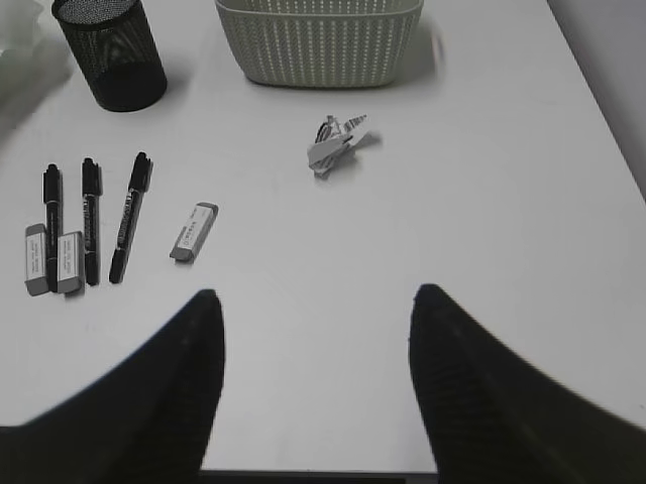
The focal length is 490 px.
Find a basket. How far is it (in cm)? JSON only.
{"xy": [323, 41], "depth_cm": 46.7}
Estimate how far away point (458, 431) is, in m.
0.089
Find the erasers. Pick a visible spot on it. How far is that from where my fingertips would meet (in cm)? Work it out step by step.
Where the fingertips would meet: at (320, 327), depth ≈ 12.1 cm
Erasers: at (194, 230), depth ≈ 40.0 cm
Ahead = object depth - fingertip depth = 40.0 - 12.1 = 27.9 cm
Right of the fingertips ≈ -10.5 cm
Down from the fingertips ≈ -2.0 cm
Straight-line distance = sqrt(ahead^2 + right^2 + down^2) = sqrt(27.9^2 + (-10.5)^2 + (-2.0)^2) = 29.9 cm
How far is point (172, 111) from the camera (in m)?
0.507
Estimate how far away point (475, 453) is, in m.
0.081
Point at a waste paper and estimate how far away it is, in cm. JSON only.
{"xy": [335, 144], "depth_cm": 43.3}
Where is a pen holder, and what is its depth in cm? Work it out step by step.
Pixel: (112, 51)
Edges: (76, 61), (152, 36)
Apparent span = sqrt((152 - 76)^2 + (61 - 36)^2) = 80 px
True span ≈ 7.4 cm
Depth = focal length * true span / apparent span = 490 * 7.4 / 80 = 45.3 cm
